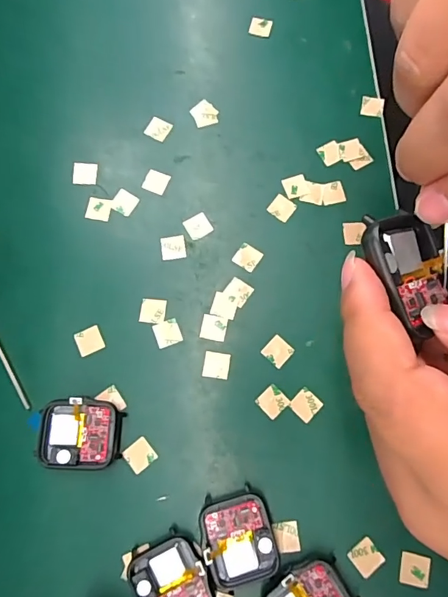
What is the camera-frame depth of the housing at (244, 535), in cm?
24.0
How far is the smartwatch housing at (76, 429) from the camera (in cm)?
25.3
